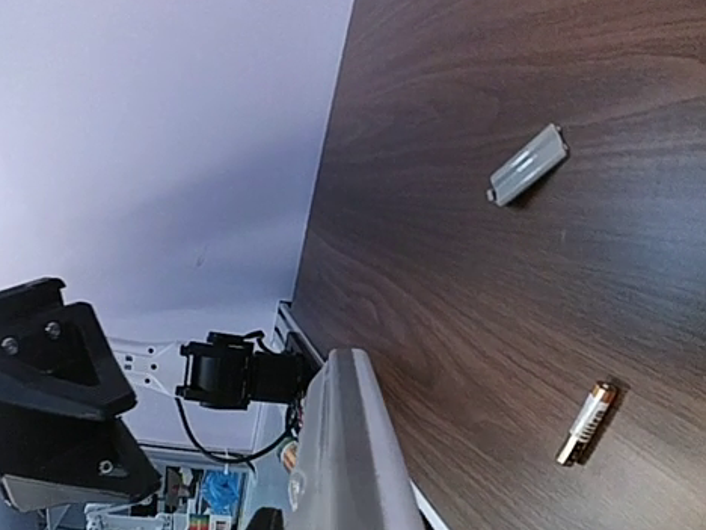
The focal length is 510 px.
**Question:** Depth reading at point x=581, y=184?
**Answer:** 24.3 centimeters.

**Question:** point x=294, y=132 further from lens than point x=418, y=210
**Answer:** Yes.

**Question:** Is point x=488, y=483 set back farther from the camera than point x=130, y=219?
**Answer:** No.

**Question:** Less than 70 centimeters between the lens and point x=423, y=453?
**Answer:** Yes.

**Question:** i need the depth for point x=242, y=141
**Answer:** 74.1 centimeters.

**Question:** How far is point x=488, y=483 located from point x=423, y=453?
**Answer:** 7.9 centimeters.

**Question:** Calculate the distance from point x=294, y=132 to point x=418, y=210.
**Answer:** 40.6 centimeters.

